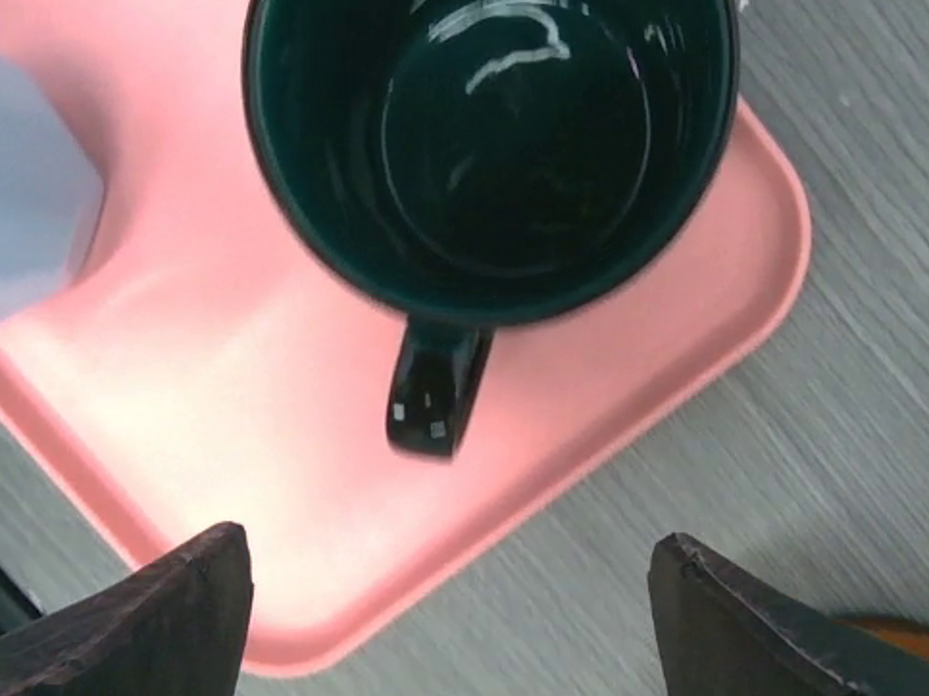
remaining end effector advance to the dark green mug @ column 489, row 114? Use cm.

About 12.7 cm

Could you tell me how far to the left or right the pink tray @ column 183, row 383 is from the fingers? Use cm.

8.4 cm to the left

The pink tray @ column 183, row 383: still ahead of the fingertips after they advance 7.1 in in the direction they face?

Nope

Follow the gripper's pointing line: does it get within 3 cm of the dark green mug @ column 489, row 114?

Yep

